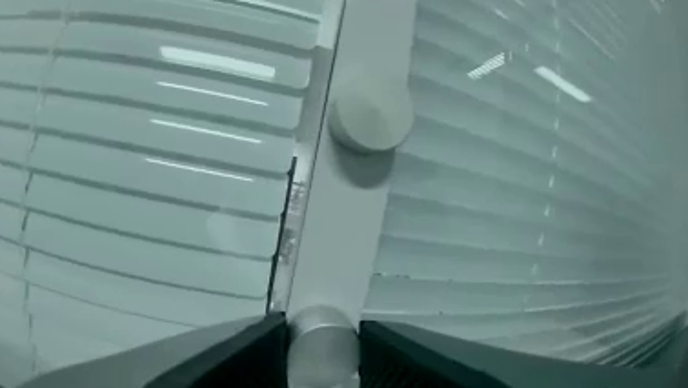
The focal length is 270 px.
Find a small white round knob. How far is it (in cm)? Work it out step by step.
Position in the image: (372, 117)
Opposite edges: (330, 114), (412, 114)
Span in pixels = 412 − 330 = 82 px
Actual span ≈ 3.3 cm
Depth = focal length × actual span / span in pixels = 270 × 3.3 / 82 = 10.9 cm
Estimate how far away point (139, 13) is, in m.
0.108
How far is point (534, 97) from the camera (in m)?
0.161
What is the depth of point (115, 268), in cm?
11.1
